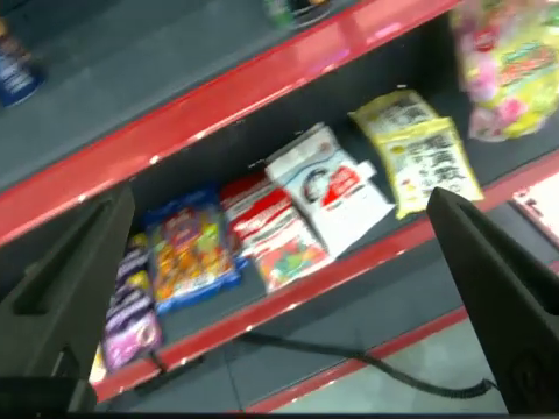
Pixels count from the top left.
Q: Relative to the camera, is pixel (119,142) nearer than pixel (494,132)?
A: Yes.
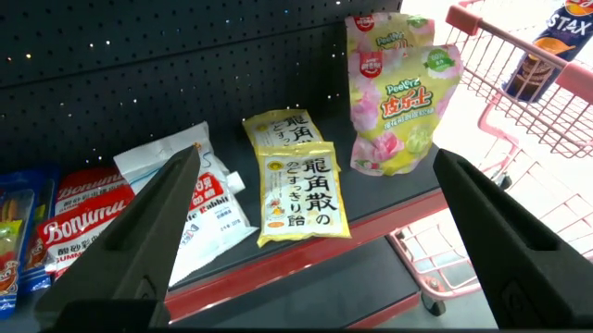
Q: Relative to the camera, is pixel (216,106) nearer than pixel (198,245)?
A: No.
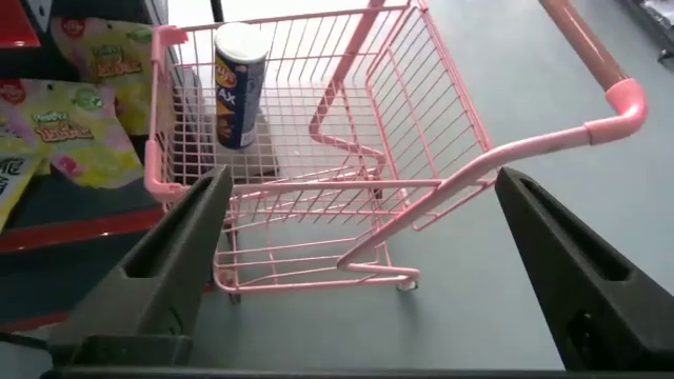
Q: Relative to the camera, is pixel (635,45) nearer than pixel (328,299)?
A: No.
